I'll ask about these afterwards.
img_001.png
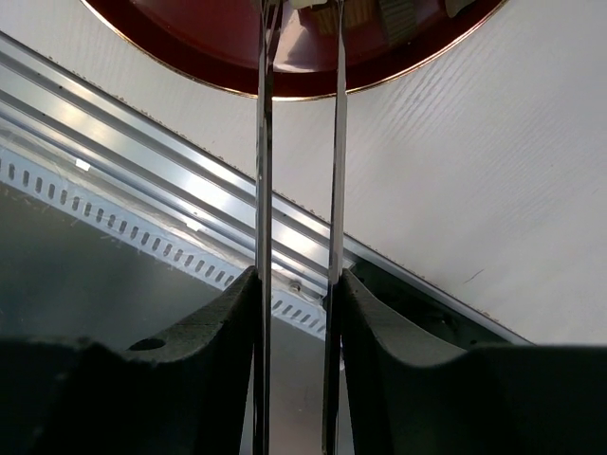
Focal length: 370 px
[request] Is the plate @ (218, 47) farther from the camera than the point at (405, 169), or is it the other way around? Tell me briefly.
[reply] The point at (405, 169), I'd say.
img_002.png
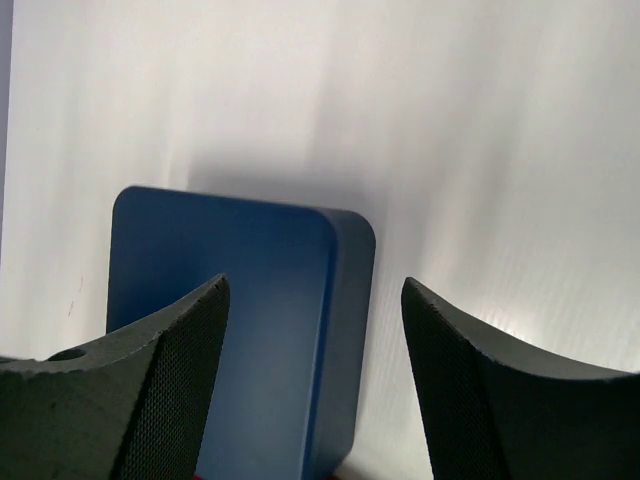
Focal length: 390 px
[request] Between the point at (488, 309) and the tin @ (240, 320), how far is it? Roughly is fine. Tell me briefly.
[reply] Somewhere around 15 centimeters.
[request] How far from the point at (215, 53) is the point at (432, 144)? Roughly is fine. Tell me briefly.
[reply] About 20 centimeters, straight-line.
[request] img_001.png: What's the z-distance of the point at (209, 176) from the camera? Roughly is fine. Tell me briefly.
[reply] 30 centimeters.
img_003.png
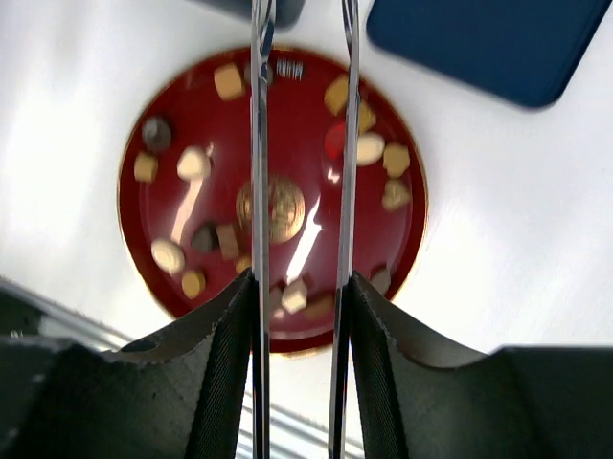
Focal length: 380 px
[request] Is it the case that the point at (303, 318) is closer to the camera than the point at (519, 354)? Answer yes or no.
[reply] No.
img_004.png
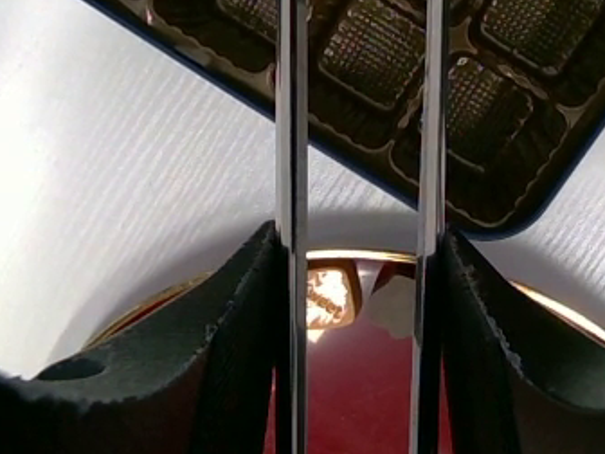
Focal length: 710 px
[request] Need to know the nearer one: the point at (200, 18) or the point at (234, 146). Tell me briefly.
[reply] The point at (200, 18) is nearer.
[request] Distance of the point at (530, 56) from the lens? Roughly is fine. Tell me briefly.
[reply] Roughly 24 centimeters.
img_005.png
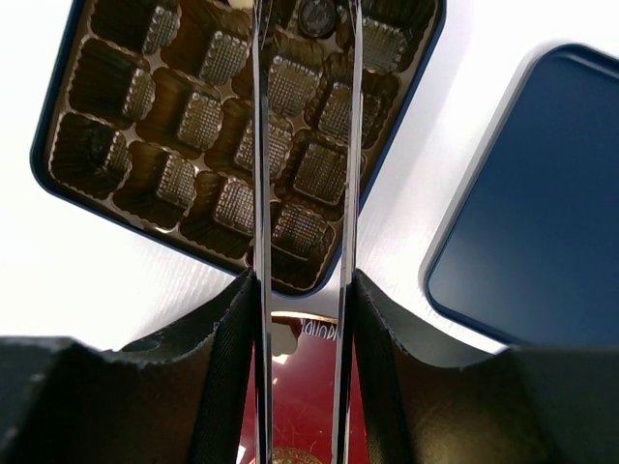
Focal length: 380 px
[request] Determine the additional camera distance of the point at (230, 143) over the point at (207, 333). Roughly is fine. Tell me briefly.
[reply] My estimate is 15 centimeters.
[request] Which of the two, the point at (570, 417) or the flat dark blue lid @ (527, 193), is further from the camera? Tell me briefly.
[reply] The flat dark blue lid @ (527, 193), it's more distant.
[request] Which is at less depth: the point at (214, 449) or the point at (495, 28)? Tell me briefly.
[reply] The point at (214, 449), I think.
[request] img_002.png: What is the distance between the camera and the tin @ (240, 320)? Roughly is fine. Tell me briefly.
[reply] About 24 centimeters.
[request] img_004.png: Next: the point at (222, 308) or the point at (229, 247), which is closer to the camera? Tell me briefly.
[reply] It looks like the point at (222, 308) is nearer.
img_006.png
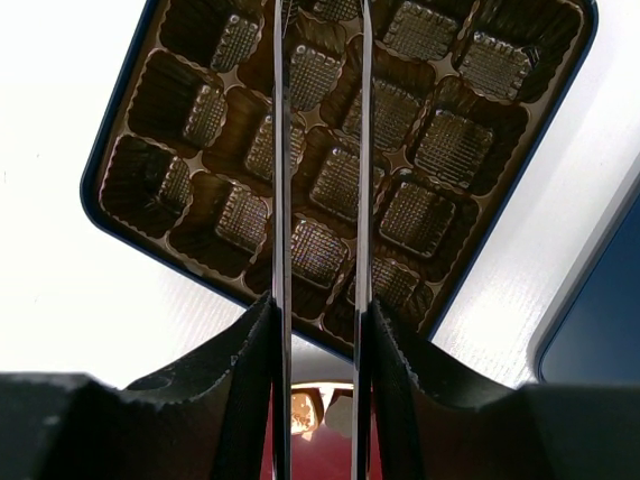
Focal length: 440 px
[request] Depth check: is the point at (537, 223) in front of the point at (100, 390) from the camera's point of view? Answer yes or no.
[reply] No.
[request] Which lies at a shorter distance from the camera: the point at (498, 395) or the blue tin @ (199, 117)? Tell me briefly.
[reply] The point at (498, 395) is the nearer one.
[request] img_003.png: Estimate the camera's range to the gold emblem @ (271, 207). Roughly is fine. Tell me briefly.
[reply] About 38 centimeters.
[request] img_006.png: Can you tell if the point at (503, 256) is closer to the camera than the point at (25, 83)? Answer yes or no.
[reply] Yes.
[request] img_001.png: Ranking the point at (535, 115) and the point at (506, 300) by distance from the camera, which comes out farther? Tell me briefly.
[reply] That would be the point at (506, 300).
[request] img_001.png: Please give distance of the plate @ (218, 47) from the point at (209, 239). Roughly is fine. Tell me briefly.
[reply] Estimated: 16 centimeters.
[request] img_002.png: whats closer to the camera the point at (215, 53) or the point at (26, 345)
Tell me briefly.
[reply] The point at (215, 53) is nearer.
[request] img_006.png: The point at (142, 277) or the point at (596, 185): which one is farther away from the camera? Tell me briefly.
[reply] The point at (142, 277) is further away.
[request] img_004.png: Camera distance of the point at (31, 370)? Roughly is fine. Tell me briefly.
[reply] About 32 centimeters from the camera.
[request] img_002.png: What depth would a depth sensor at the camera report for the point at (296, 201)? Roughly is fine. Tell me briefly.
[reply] 29 centimeters, roughly.
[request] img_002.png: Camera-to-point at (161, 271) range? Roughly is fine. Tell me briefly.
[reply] It's 27 centimeters away.
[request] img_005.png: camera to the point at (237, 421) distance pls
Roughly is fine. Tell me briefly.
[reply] Estimated at 10 centimeters.
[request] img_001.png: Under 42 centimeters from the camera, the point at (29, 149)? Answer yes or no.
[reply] Yes.
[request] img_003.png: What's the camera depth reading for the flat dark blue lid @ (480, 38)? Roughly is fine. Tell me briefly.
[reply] Looks like 33 centimeters.
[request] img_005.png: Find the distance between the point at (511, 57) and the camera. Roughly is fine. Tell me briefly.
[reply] The point at (511, 57) sits about 24 centimeters away.
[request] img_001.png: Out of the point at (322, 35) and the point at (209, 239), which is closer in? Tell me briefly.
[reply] That would be the point at (322, 35).
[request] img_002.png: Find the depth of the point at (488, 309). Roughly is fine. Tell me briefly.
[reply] The camera is 22 centimeters from the point at (488, 309).
